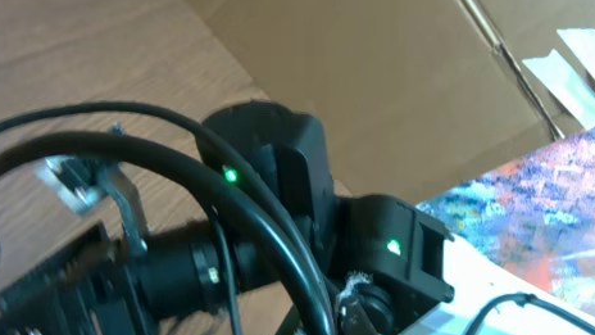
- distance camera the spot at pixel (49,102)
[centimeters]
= 57.1
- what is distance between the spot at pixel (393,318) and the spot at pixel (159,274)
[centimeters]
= 14.4
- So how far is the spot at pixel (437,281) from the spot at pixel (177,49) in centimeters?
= 68.6
